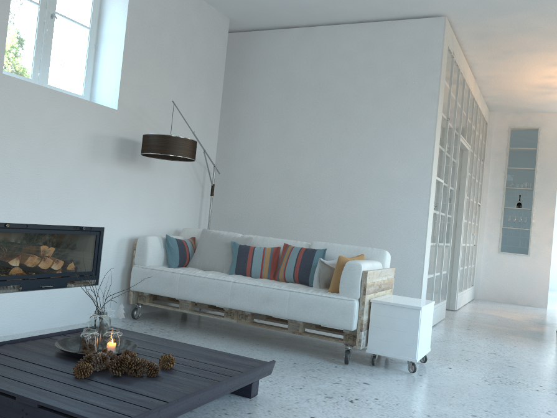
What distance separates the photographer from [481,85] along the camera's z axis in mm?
7957

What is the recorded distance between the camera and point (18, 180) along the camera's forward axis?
396cm

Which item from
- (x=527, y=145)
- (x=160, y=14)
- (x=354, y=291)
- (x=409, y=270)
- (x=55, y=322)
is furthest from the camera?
(x=527, y=145)

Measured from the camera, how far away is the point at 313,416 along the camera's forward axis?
2914mm

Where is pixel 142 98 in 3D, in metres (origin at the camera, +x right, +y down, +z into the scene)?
(-1.25, -1.02, 5.06)

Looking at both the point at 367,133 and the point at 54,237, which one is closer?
the point at 54,237

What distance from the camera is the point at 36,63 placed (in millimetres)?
4377

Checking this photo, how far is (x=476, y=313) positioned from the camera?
299 inches

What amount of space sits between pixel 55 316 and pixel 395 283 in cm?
318

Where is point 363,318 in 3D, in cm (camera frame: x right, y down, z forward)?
(62, 79, 403)

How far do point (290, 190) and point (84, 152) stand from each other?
7.89 ft

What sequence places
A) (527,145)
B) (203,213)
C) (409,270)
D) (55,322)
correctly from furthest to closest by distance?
1. (527,145)
2. (203,213)
3. (409,270)
4. (55,322)

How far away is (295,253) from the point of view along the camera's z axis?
15.7 ft

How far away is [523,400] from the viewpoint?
3590 millimetres

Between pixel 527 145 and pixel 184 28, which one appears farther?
pixel 527 145

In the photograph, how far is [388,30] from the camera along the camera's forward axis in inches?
227

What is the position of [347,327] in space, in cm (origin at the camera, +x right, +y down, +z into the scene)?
(50, 86, 401)

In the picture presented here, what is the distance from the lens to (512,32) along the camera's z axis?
5.84m

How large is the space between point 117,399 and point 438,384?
232cm

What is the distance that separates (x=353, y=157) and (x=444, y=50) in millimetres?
1395

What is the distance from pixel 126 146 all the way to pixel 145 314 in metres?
1.59

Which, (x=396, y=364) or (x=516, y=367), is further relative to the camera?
(x=516, y=367)

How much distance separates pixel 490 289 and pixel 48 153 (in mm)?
7728
